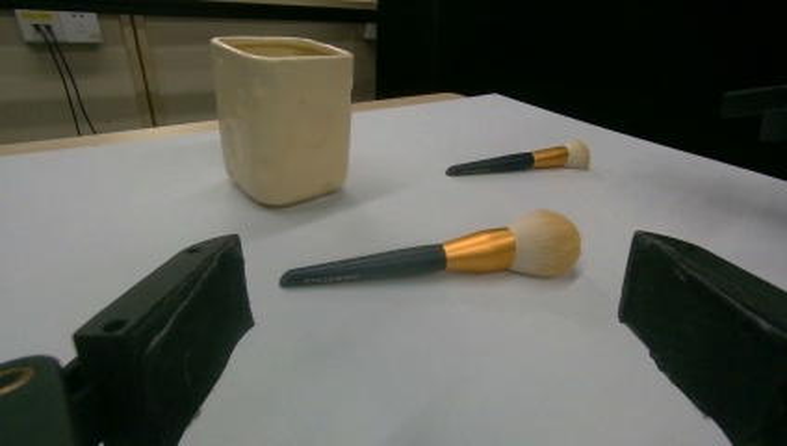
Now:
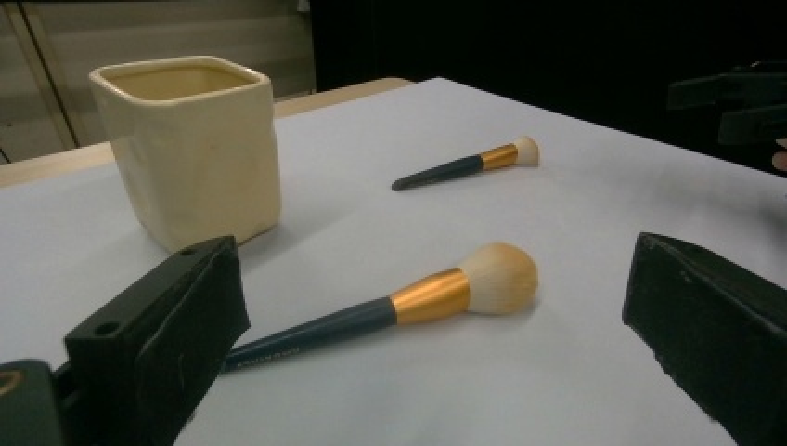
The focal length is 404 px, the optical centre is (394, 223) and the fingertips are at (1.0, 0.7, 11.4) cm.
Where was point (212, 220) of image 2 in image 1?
[293, 171]
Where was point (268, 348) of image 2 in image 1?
[331, 271]
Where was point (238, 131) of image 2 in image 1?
[323, 93]
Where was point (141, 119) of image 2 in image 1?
[250, 72]
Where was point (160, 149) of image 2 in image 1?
[261, 99]
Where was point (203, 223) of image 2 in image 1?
[285, 174]
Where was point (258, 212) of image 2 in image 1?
[330, 172]
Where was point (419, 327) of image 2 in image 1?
[466, 276]
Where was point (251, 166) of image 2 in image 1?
[329, 127]
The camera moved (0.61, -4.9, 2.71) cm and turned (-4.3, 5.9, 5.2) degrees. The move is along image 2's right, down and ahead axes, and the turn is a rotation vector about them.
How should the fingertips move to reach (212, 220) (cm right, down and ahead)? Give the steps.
Same point in image 1: (293, 171)
Lens distortion: small
With the camera's turn undone = (293, 171) rotated by (4.3, -5.9, -5.2) degrees = (240, 149)
Parallax in y = 149 − 220 = -71 px
Pixels from centre = 149 − 223 = -74 px
Depth = (focal length × move down − pixels from centre × move ahead) ÷ parallax = (404 × (-4.9) − (-74) × 2.71) ÷ (-71) = (-1979.6 − (-200.54)) ÷ (-71) = -1779.06 ÷ (-71) = 25.1 cm
Right of the camera = (x − centre x) × depth ÷ focal length = (212 − 394) × 25.1 ÷ 404 = -11.3 cm
Down from the camera = (y − centre y) × depth ÷ focal length = (220 − 223) × 25.1 ÷ 404 = -0.2 cm
From the fingertips = (right, down, depth) − fingertips = (-11.3, -0.2, 25.1) − (1.0, 0.7, 11.4) = (-12.3, -0.9, 13.7) cm
Is that point where the fingertips would close? no
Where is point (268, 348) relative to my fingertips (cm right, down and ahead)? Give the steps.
Same point in image 1: (331, 271)
Lens distortion: small
With the camera's turn undone = (331, 271) rotated by (4.3, -5.9, -5.2) degrees = (291, 249)
Parallax in y = 249 − 348 = -99 px
Pixels from centre = 249 − 223 = 26 px
Depth = (focal length × move down − pixels from centre × move ahead) ÷ parallax = (404 × (-4.9) − 26 × 2.71) ÷ (-99) = (-1979.6 − 70.46) ÷ (-99) = -2050.06 ÷ (-99) = 20.7 cm
Right of the camera = (x − centre x) × depth ÷ focal length = (268 − 394) × 20.7 ÷ 404 = -6.5 cm
Down from the camera = (y − centre y) × depth ÷ focal length = (348 − 223) × 20.7 ÷ 404 = 6.4 cm
From the fingertips = (right, down, depth) − fingertips = (-6.5, 6.4, 20.7) − (1.0, 0.7, 11.4) = (-7.5, 5.7, 9.3) cm
Is that point where the fingertips would close? no
